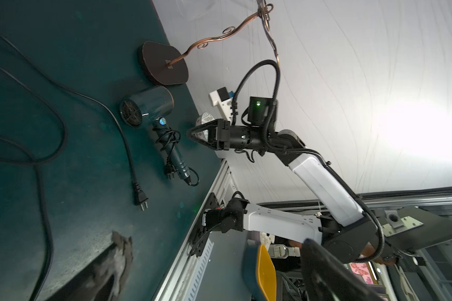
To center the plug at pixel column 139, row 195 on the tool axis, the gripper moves 16.3 centimetres to the left and 17.1 centimetres down.
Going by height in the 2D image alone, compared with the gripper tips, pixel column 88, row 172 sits higher.
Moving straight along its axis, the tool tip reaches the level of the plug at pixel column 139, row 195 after 23.7 centimetres.
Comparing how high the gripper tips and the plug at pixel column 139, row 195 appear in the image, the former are lower.
